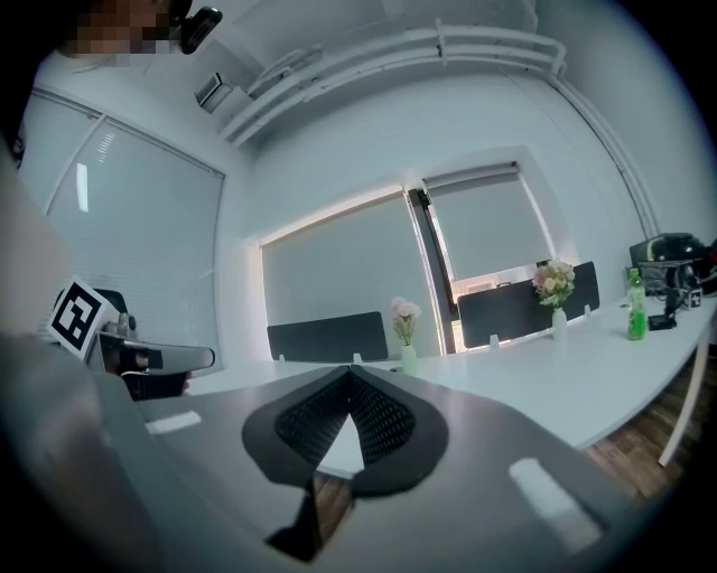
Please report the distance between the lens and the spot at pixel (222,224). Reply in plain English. The depth is 41.9 in.
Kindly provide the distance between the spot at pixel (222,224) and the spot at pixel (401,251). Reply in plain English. Roughly 52.4 in in a straight line.
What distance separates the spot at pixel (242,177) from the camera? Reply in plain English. 49.7 in or so.
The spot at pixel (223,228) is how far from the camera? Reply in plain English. Around 42.1 in.
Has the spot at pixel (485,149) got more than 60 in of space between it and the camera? no
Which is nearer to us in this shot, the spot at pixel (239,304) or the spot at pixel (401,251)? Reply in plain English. The spot at pixel (401,251) is closer.
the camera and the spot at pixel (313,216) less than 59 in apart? yes
